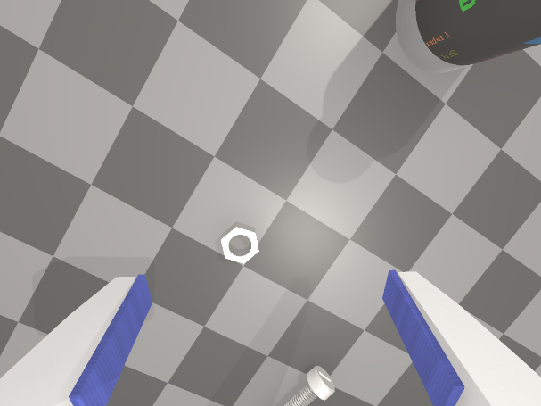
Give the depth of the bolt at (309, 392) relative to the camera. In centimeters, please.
15.4
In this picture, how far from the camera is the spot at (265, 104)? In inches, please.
5.0
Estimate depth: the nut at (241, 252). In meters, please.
0.138
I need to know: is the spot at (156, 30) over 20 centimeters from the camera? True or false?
False
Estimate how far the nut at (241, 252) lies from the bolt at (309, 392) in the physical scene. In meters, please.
0.087
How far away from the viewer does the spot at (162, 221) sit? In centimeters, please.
13.5
